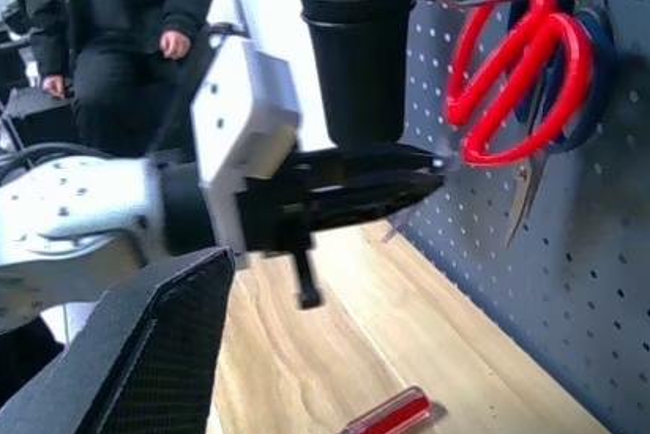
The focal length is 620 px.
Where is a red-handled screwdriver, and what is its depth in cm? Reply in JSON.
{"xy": [403, 411], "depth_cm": 45.6}
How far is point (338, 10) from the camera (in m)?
0.418
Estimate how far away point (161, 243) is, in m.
0.293
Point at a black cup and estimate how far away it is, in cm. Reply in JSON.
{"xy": [357, 32], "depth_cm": 42.6}
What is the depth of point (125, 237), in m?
0.285
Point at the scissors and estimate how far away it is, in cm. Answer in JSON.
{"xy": [546, 29], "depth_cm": 28.2}
